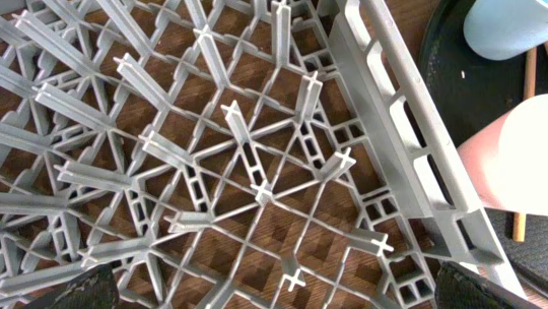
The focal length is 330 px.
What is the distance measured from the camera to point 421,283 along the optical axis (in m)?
0.26

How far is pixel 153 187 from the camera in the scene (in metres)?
0.28

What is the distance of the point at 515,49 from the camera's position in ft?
0.89

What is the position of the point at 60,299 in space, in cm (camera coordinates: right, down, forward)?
(-4.8, 3.2, 7.2)

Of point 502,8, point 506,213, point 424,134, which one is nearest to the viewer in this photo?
point 424,134

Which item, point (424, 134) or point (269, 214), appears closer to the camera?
point (424, 134)

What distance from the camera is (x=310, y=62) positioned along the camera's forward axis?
0.30m

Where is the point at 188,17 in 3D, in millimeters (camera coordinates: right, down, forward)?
(-78, -124, 304)

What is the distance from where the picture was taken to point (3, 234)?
26.3 cm

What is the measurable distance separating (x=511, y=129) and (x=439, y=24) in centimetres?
14.5

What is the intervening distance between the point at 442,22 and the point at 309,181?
195 mm

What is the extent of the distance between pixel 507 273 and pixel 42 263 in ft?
1.06

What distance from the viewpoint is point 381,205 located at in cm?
26.1

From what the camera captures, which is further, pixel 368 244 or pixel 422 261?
pixel 422 261

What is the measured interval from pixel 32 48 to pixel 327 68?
10.38 inches

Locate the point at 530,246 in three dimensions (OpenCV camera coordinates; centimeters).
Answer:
(21.3, 7.6, 26.5)

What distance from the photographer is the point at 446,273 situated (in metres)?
0.09

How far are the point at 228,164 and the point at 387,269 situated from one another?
0.15 meters

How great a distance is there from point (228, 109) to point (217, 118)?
90 mm

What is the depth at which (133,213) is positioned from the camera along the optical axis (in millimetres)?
264

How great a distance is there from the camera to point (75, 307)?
77mm

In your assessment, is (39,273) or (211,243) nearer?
(39,273)

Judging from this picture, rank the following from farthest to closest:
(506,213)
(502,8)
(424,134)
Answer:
(506,213)
(502,8)
(424,134)
